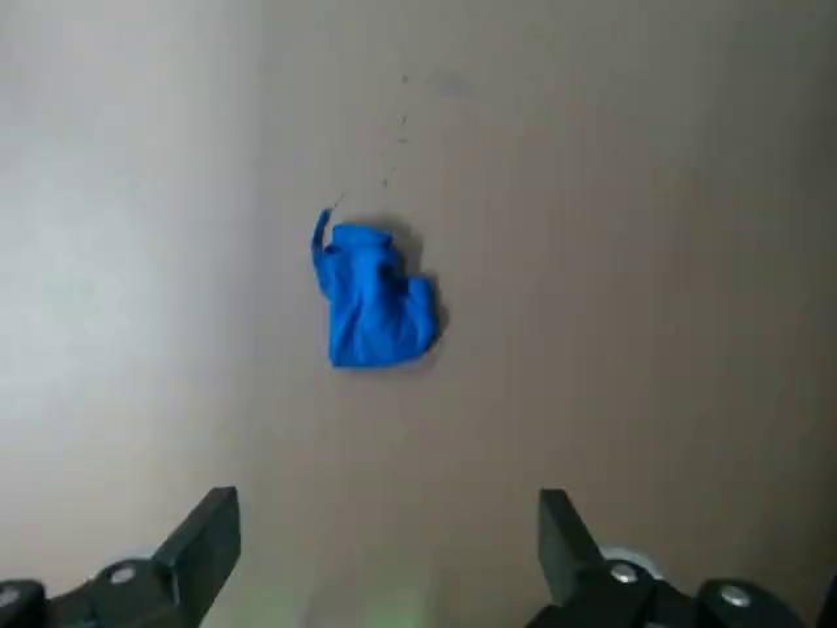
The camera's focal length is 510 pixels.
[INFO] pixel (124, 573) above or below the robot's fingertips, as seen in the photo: below
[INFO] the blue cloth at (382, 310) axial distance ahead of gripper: 0.342 m
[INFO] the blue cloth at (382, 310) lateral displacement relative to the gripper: left: 0.029 m
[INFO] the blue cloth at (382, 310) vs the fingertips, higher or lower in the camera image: higher
